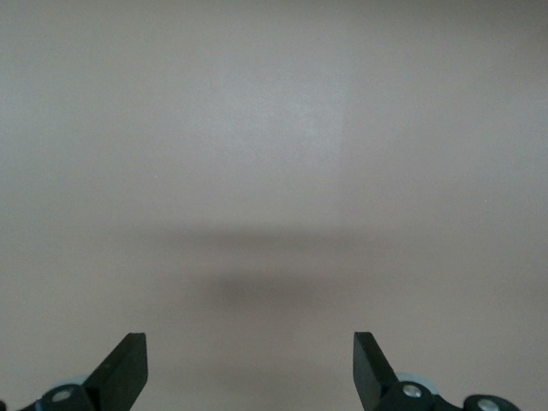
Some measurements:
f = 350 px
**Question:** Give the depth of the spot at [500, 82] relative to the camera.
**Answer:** Roughly 516 millimeters

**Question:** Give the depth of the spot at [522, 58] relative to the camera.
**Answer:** Roughly 511 millimeters

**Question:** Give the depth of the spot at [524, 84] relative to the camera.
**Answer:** Roughly 515 millimeters

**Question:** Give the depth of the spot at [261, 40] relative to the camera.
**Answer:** Roughly 507 millimeters

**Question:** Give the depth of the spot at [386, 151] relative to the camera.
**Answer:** Roughly 522 millimeters

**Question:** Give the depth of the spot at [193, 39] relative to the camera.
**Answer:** Roughly 508 millimeters

